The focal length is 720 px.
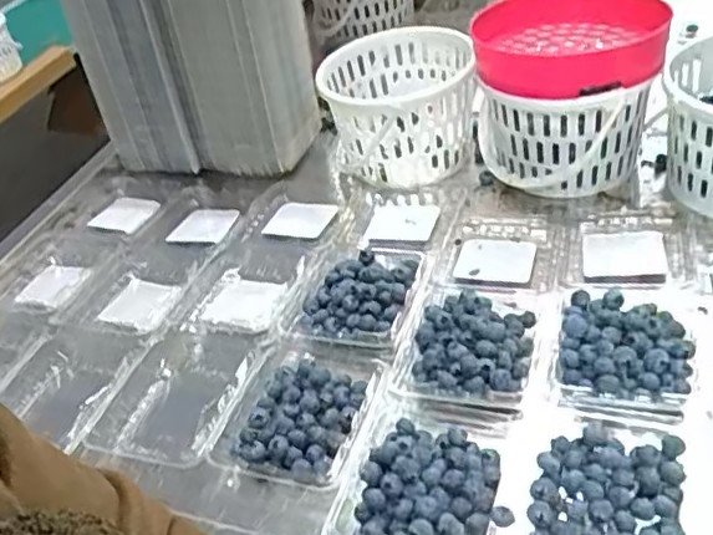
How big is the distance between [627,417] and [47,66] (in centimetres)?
156.1

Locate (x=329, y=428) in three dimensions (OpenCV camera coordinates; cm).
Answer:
(-2.1, 12.3, 54.7)

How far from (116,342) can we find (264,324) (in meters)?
0.145

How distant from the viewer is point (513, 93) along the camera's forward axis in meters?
0.686

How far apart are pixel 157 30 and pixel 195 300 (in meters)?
0.305

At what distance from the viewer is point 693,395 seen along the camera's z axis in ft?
1.650

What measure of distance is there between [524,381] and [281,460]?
192mm

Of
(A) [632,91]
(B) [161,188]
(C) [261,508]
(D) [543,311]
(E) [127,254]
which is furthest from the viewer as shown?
(B) [161,188]

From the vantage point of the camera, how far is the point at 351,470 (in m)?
0.513

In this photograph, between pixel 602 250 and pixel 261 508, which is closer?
pixel 261 508

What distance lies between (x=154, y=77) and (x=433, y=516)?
57.7 cm

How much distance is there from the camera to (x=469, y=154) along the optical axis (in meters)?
0.798

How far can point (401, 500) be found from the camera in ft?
1.572

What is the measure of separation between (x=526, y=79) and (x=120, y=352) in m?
0.452

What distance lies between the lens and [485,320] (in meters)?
0.566

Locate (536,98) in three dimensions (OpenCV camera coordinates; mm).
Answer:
(167, -156, 664)

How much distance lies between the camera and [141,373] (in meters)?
0.612

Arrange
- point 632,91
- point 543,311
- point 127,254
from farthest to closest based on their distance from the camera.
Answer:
point 127,254 → point 632,91 → point 543,311

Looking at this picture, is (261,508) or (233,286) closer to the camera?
(261,508)

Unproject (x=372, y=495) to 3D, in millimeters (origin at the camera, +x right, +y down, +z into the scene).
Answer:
(11, 155, 486)

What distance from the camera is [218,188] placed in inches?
33.75

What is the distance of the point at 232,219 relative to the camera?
798 millimetres

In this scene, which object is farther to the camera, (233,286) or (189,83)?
(189,83)
